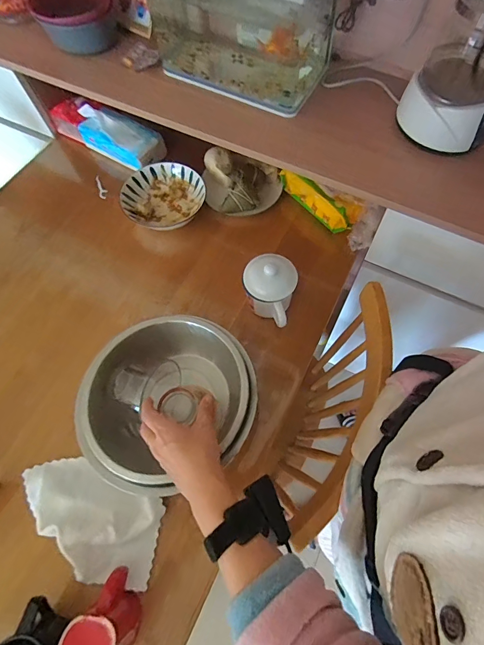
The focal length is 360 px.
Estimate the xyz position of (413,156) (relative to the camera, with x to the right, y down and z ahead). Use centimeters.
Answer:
(31.0, -29.9, 59.4)

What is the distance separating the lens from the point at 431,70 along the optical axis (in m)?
0.578

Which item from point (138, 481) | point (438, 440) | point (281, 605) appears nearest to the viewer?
point (438, 440)

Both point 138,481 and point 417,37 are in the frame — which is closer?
point 138,481

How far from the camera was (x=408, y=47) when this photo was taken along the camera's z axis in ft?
2.001

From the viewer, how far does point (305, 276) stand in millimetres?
916

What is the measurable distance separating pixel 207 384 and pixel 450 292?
1.685 feet

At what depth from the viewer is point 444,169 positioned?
586 millimetres

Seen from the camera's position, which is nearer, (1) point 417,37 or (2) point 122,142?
(1) point 417,37

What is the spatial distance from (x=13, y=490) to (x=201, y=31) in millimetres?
917

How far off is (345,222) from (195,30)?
1.685ft

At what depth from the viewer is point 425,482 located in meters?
0.249

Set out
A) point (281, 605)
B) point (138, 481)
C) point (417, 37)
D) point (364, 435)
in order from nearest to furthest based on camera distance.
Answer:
1. point (281, 605)
2. point (364, 435)
3. point (138, 481)
4. point (417, 37)

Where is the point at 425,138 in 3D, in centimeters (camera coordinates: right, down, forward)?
(32.6, -32.7, 58.0)

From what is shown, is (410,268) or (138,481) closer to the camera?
(138,481)

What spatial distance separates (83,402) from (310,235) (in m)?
0.566

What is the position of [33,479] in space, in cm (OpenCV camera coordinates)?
(-30.9, 23.4, 62.1)

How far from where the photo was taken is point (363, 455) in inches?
16.30

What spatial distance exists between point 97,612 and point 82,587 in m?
0.085

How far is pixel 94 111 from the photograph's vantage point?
81.6cm

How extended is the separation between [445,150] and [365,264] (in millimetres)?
268

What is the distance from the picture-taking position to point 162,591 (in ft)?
1.872

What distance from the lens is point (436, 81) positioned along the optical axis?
592 millimetres
